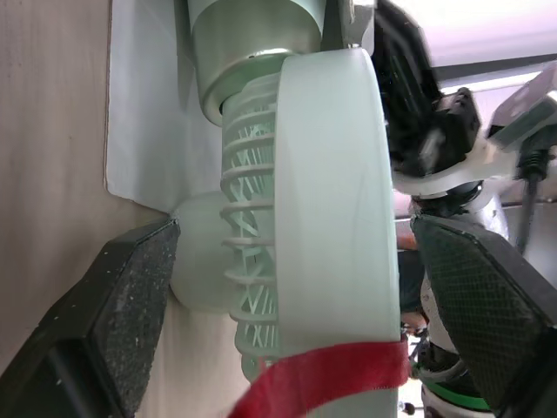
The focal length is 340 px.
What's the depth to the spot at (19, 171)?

7.4 centimetres

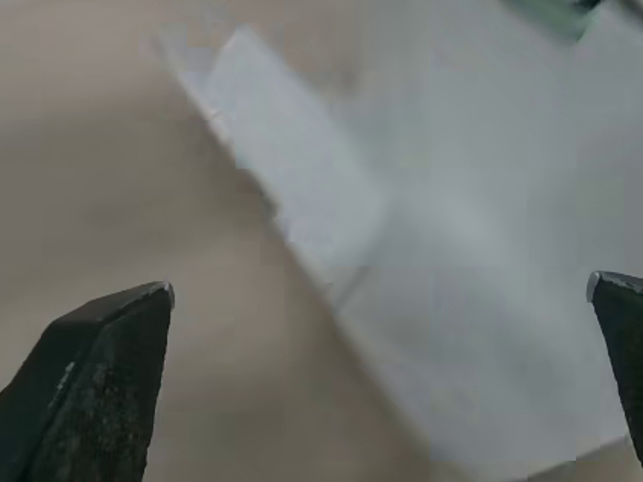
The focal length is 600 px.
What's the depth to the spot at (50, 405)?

6.1 centimetres

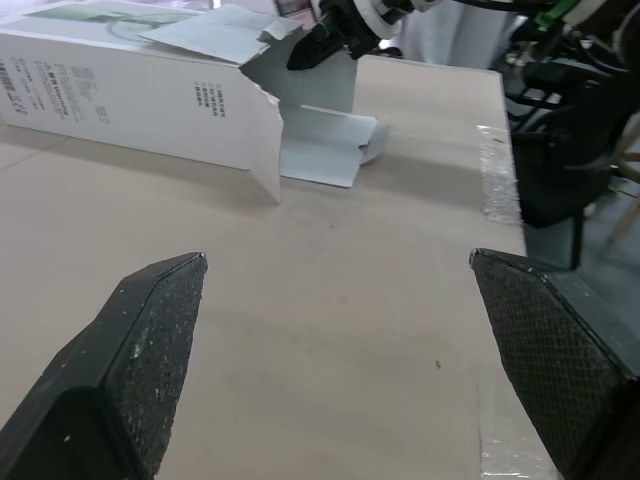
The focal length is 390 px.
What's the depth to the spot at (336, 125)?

39.3 centimetres

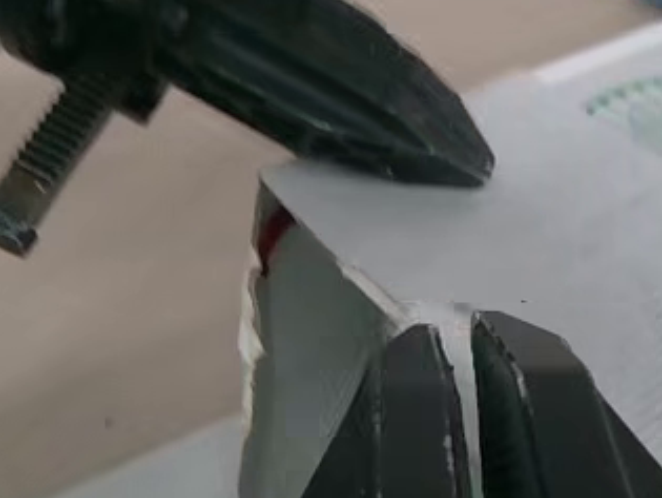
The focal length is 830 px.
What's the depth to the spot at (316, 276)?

16.7 centimetres

